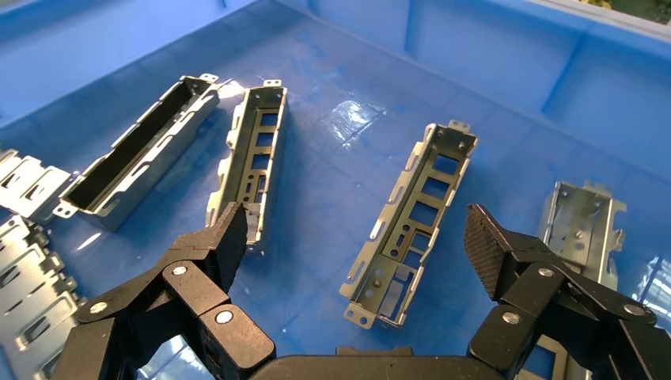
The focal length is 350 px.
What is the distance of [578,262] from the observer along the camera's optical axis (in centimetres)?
19.2

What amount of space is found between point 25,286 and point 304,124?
215 millimetres

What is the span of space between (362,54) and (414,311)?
0.249 metres

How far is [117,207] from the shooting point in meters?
0.235

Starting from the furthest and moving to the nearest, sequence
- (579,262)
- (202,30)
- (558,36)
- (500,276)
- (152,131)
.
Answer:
(202,30), (152,131), (558,36), (579,262), (500,276)

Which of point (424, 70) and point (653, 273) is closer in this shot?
point (653, 273)

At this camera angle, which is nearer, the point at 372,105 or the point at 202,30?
the point at 372,105

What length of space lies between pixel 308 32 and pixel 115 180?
23.4cm

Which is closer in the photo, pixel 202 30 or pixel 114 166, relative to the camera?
pixel 114 166

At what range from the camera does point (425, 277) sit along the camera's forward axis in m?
0.214

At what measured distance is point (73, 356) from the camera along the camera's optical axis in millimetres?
72

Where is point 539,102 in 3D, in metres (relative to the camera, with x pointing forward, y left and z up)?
(0.275, -0.162, 0.073)

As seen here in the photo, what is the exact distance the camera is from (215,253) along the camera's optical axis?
11.4 cm

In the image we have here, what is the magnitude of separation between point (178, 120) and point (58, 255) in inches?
4.93

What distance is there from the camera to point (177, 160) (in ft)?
0.915

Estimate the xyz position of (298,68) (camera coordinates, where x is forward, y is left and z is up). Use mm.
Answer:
(331, 38, 120)

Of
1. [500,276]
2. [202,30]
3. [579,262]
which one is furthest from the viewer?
[202,30]

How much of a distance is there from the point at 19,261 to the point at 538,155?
364 mm

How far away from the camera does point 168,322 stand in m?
0.097

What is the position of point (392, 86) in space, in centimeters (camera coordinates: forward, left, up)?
(31.1, -5.0, 9.7)

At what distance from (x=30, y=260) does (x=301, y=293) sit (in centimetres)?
17.5

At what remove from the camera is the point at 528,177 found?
25.0 cm

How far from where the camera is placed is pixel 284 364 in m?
0.070
